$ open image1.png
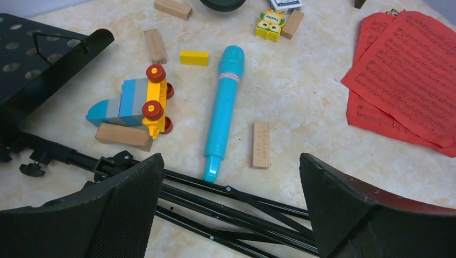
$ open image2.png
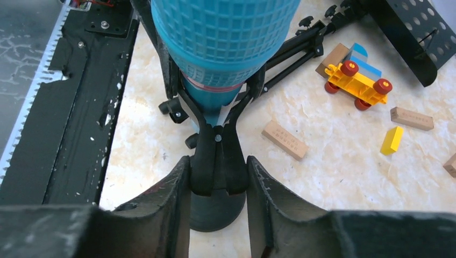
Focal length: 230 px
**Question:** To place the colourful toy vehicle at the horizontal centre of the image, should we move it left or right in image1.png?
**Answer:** Right.

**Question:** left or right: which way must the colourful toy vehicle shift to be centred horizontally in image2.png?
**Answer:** Left.

